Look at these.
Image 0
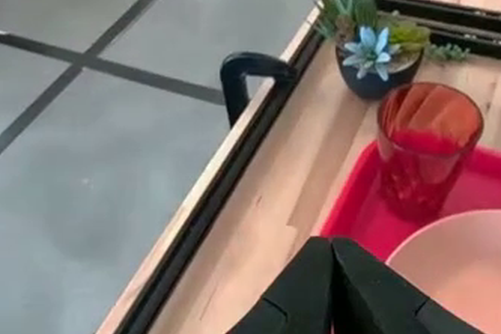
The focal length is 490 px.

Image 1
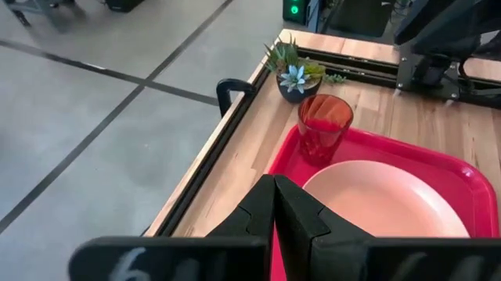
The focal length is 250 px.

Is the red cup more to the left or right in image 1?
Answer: right
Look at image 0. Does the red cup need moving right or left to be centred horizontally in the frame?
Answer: left
